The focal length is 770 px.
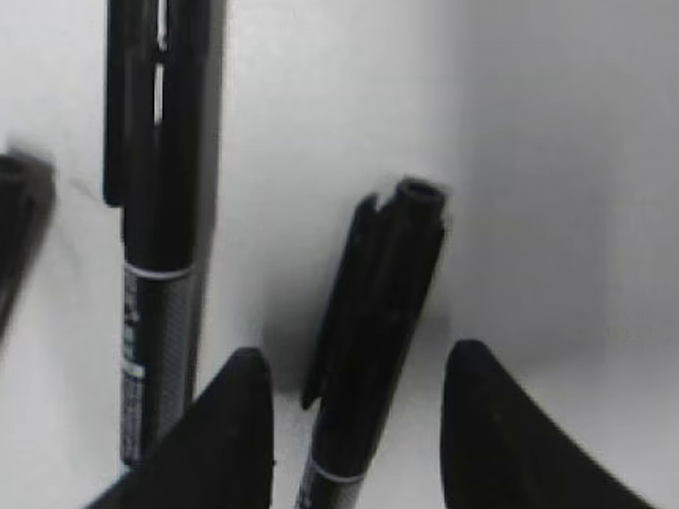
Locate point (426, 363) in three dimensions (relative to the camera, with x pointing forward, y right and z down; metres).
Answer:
(0.118, 0.013, 0.017)

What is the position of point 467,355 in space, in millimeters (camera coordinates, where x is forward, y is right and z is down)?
(111, 18, 15)

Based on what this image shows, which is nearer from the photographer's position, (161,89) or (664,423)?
(161,89)

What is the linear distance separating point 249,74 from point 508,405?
0.053 metres

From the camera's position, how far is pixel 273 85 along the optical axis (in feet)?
0.331

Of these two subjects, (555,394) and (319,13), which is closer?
(319,13)

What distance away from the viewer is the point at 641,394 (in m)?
0.118

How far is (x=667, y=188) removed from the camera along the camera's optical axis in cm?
10.3

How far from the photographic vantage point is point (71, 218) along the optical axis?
4.42 inches

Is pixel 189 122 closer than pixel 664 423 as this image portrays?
Yes

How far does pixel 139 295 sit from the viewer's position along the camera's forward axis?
4.34 inches

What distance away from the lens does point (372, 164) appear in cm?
10.3

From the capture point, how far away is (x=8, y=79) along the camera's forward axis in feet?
0.337

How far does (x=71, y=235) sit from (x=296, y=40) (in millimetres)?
44

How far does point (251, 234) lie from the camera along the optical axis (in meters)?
0.108

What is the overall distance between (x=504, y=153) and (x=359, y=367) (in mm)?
38

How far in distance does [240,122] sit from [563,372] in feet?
0.199

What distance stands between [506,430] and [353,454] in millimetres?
38

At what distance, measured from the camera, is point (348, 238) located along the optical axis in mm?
111

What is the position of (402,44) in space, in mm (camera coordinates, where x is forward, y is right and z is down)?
(96, 8, -26)

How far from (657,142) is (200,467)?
70mm
